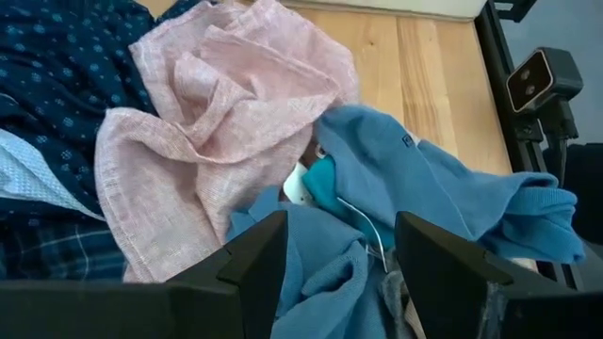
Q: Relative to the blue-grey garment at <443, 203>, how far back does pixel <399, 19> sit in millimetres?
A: Looks like 176 mm.
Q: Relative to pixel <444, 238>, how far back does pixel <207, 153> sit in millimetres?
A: Looks like 104 mm.
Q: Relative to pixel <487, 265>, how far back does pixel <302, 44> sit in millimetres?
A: Looks like 212 mm.
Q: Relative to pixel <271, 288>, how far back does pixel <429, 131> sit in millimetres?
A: Looks like 201 mm.
